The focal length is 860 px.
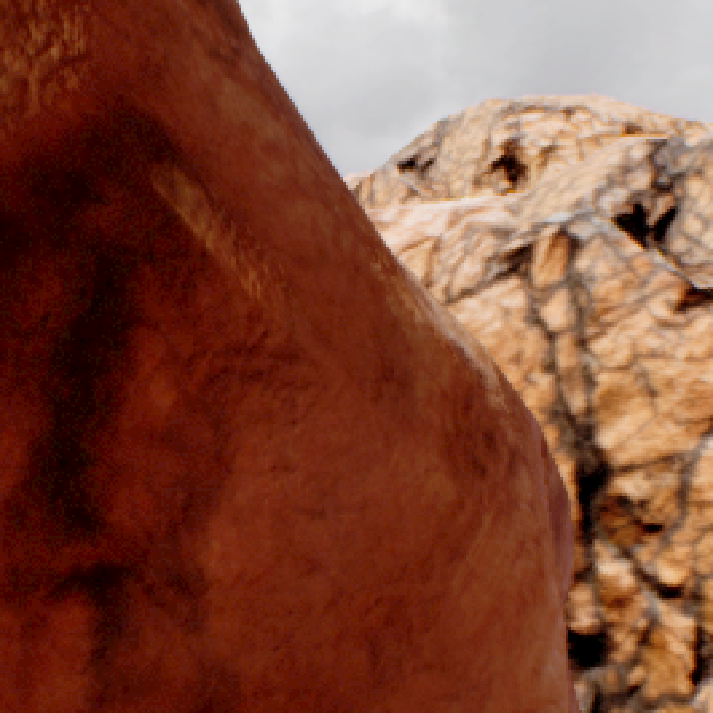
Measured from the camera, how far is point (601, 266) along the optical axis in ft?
80.6

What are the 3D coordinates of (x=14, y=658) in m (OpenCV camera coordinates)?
(-1.16, 1.02, 2.65)

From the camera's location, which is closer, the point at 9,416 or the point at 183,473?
the point at 9,416

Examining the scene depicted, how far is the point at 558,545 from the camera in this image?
6.64 meters

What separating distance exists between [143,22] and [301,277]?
1106mm

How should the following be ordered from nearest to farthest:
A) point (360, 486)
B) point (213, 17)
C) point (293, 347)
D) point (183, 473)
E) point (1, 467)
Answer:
point (1, 467), point (183, 473), point (293, 347), point (360, 486), point (213, 17)

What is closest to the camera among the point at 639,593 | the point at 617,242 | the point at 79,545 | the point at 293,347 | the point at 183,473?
the point at 79,545

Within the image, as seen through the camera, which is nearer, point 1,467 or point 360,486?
point 1,467

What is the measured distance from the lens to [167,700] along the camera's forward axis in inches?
120

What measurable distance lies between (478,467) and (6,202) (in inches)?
103

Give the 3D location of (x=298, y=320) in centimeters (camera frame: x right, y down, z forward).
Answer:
(-25, -12, 346)

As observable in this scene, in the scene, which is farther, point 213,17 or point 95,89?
point 213,17

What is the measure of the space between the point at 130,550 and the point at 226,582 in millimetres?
447

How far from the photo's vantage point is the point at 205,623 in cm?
314

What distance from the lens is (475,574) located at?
13.8 feet

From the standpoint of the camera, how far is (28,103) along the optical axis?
2786mm

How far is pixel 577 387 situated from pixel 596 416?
911 mm

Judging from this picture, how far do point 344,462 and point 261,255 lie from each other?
0.90m

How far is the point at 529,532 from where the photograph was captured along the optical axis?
187 inches

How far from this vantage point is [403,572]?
384cm

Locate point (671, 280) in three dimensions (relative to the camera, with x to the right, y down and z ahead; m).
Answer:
(7.47, -1.60, 24.03)

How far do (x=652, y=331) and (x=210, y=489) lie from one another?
21989mm

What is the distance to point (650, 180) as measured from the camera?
88.2 ft
